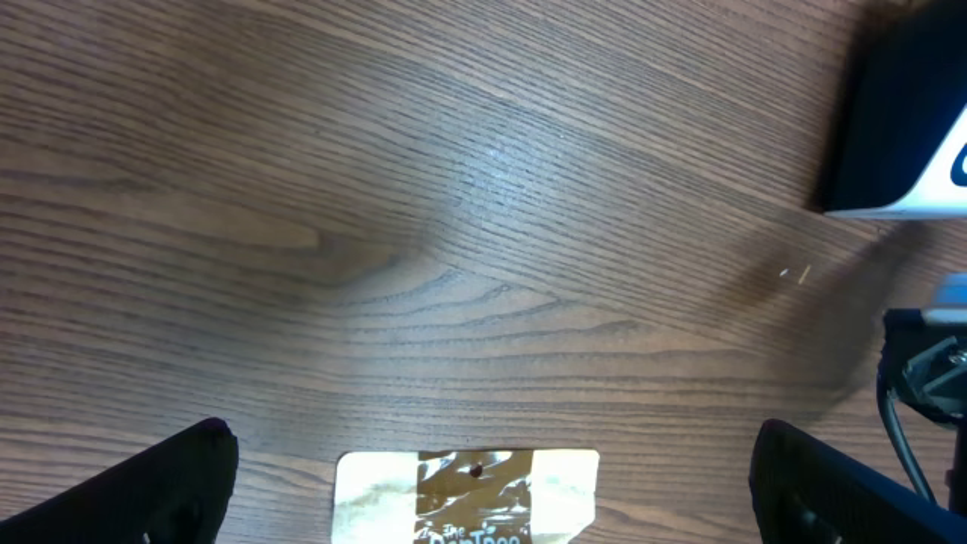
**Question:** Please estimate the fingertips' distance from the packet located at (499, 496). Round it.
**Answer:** roughly 23 cm

